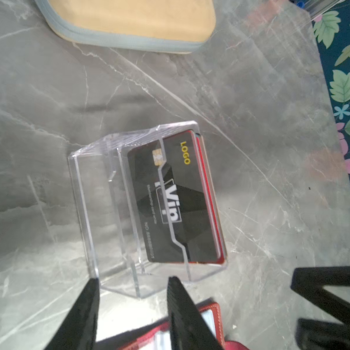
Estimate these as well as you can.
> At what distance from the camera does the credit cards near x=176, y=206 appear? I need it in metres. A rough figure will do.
About 0.15 metres
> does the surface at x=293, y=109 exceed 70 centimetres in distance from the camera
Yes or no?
No
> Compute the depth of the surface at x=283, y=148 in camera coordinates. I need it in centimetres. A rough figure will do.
About 38 centimetres
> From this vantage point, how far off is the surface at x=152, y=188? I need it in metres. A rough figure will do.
About 0.16 metres
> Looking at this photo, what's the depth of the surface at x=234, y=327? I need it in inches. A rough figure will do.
About 9 inches
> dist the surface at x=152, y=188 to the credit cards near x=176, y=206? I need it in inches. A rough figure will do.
About 1 inch
